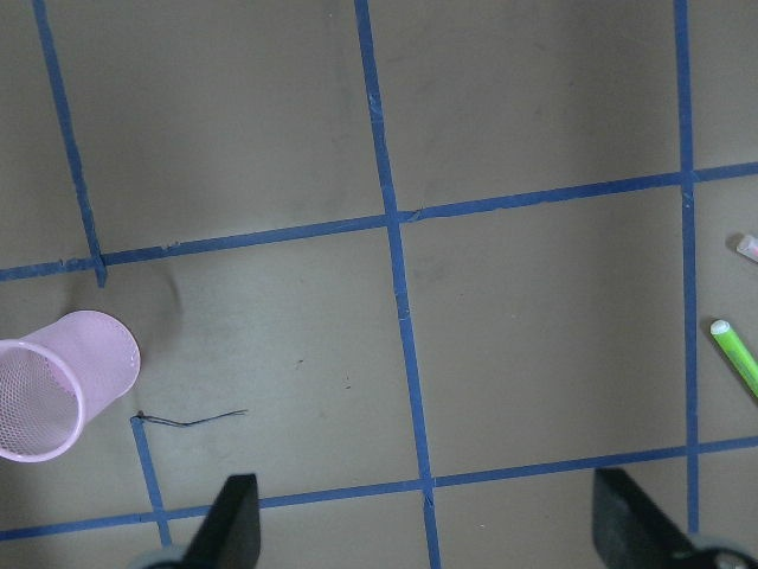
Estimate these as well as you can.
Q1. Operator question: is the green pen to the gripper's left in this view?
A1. No

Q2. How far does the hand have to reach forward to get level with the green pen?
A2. 29.4cm

